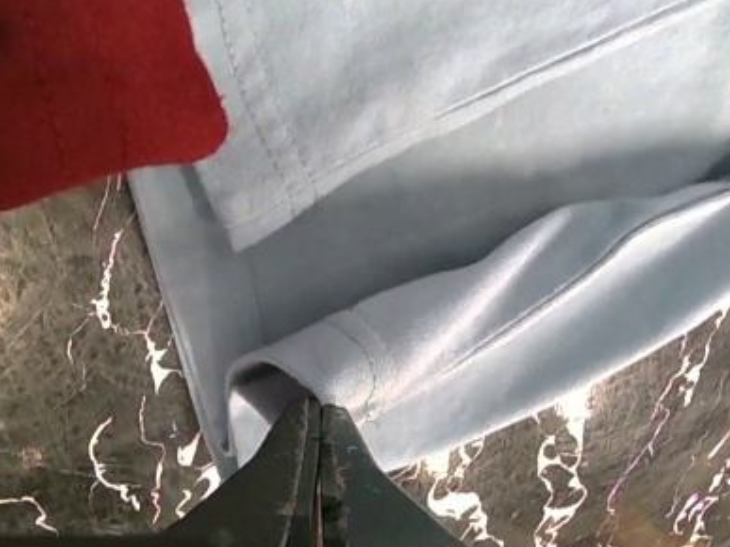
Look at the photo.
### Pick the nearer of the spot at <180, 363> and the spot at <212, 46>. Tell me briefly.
Should be the spot at <212, 46>.

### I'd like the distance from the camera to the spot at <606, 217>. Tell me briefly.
24.1 cm from the camera.

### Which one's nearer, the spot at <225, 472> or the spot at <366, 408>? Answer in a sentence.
I'd say the spot at <366, 408>.

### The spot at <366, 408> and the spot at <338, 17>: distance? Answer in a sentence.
My estimate is 9.8 cm.

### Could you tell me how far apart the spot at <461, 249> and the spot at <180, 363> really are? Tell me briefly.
Looks like 9.0 cm.

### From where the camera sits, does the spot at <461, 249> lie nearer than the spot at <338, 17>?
nope

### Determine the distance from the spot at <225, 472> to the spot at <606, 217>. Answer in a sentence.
The distance is about 14.7 cm.

